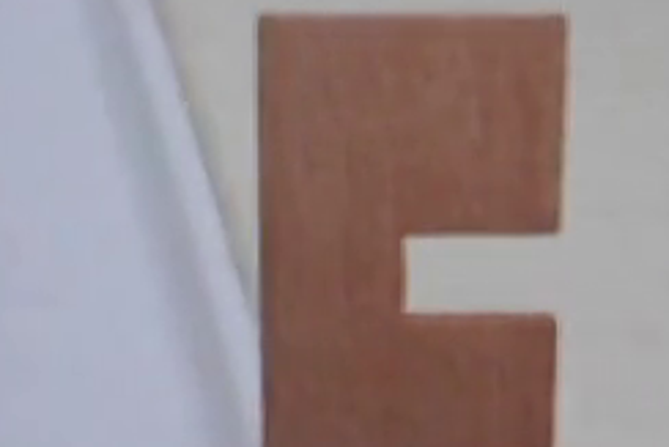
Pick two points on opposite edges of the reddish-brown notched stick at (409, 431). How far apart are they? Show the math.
Physical span ≈ 2.5 cm
Endpoints: (264, 431), (555, 431)
Span in pixels = 555 - 264 = 291 px
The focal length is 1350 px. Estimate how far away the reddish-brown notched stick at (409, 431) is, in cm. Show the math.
Depth = focal length * physical span / span in pixels = 1350 * 2.5 / 291 = 11.6 cm
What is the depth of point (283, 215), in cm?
11.3
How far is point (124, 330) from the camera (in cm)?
29.3
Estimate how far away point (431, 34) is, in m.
0.111
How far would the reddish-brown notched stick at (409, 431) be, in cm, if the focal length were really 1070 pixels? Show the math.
Depth = focal length * physical span / span in pixels = 1070 * 2.5 / 291 = 9.2 cm
